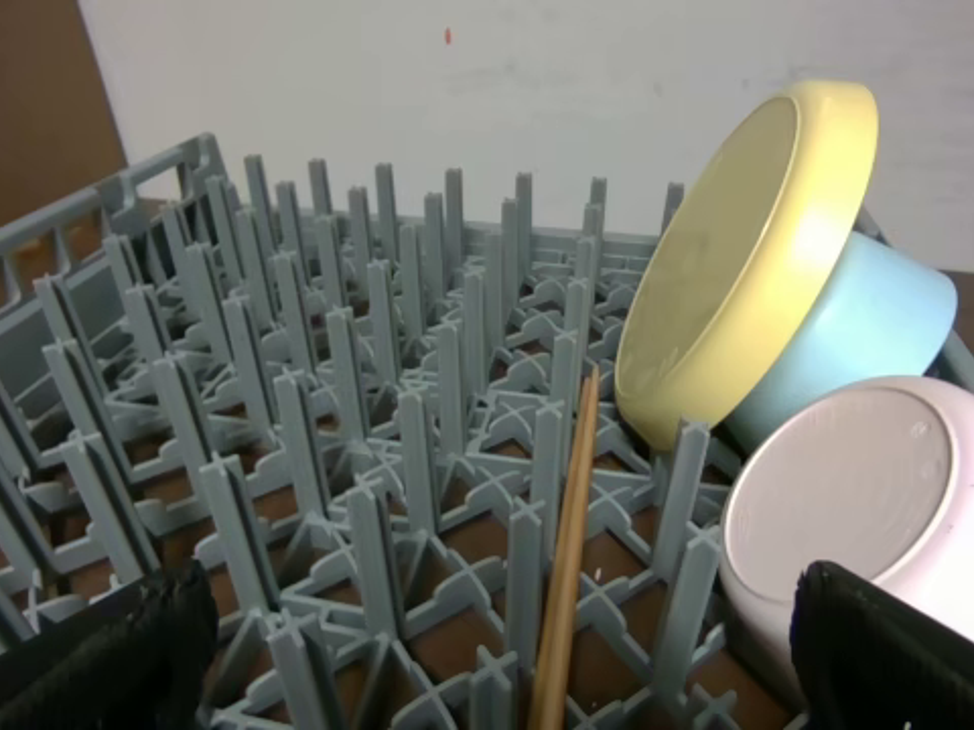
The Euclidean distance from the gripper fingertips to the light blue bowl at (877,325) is 0.232 m.
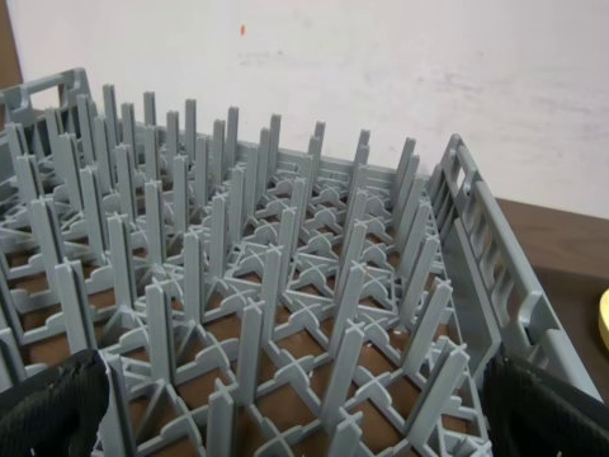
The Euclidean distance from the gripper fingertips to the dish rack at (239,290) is 0.248 m.
